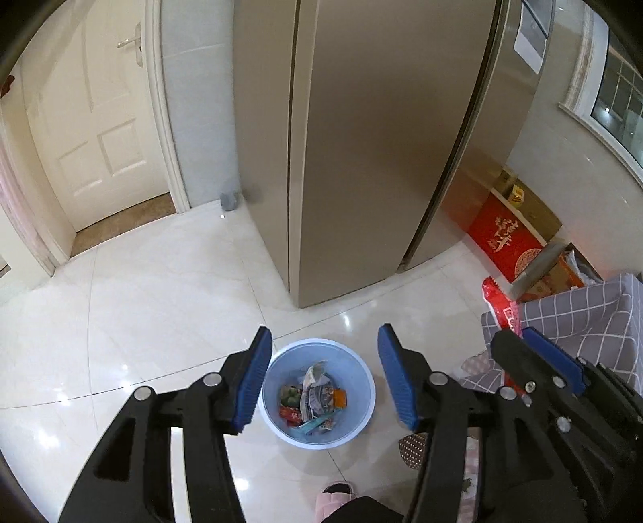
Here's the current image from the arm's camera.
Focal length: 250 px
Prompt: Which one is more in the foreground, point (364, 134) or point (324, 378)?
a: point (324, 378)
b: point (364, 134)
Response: b

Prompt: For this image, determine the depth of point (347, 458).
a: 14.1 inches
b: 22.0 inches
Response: b

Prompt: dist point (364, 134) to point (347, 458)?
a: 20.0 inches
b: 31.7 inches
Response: b

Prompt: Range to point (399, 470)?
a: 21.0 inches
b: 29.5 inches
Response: a

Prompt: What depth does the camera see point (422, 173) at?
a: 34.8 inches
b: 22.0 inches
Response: b

